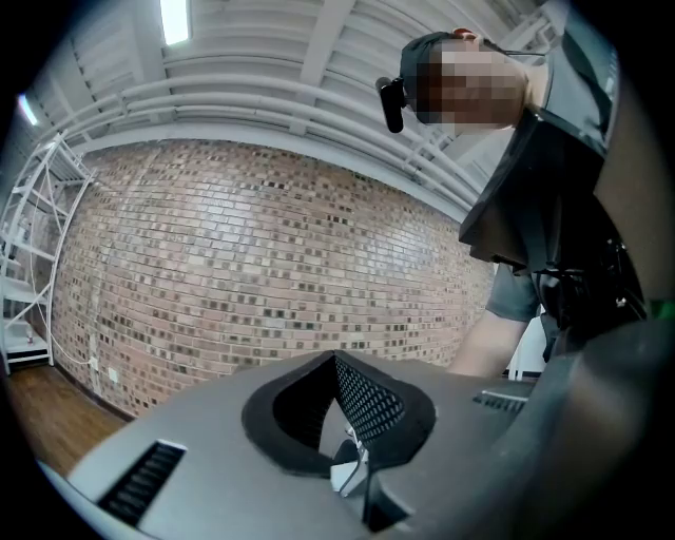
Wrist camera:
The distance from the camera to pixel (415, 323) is 1.23 m.
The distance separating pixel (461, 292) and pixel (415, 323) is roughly 0.97 m.
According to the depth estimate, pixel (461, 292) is 1.65 m from the camera.
